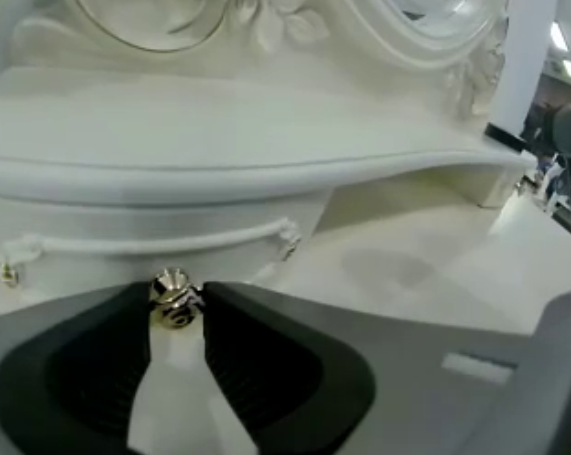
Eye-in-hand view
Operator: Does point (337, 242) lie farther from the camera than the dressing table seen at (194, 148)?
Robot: Yes.
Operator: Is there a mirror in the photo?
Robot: Yes, there is.
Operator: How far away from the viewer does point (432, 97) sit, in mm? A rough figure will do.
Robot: 372
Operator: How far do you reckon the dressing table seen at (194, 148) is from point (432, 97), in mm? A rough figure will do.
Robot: 398
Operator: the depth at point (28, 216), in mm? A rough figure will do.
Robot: 71
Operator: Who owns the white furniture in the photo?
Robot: The photo doesn't show who owns it, so I can't tell.
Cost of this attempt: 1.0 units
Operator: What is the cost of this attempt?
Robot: The cost of this attempt is 1.0 units.
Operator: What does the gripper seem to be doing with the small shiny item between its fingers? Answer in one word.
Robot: Holding
